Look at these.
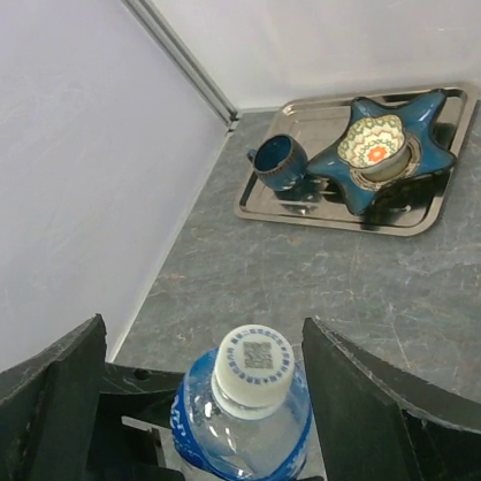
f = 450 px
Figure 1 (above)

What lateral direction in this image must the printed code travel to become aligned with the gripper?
Left
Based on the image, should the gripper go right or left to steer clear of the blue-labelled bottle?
Left
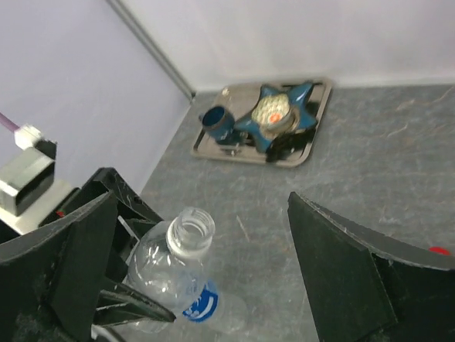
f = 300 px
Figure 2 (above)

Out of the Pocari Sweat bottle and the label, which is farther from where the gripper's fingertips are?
The label
